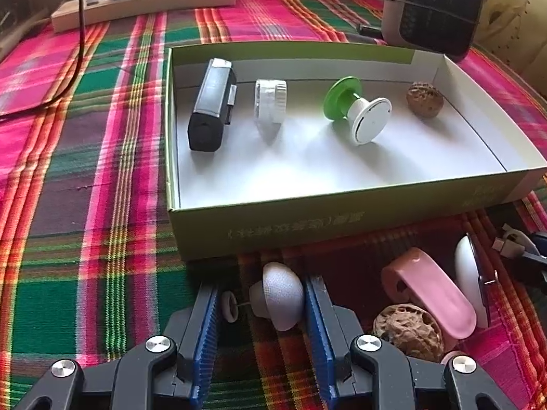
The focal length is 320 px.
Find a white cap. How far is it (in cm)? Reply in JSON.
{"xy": [271, 92], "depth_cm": 18.1}
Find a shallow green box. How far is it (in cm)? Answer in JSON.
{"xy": [291, 184], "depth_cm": 17.0}
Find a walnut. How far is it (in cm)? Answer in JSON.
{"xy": [406, 327], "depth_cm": 9.9}
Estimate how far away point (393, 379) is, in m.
0.06
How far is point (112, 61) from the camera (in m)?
0.26
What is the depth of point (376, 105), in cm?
17.2
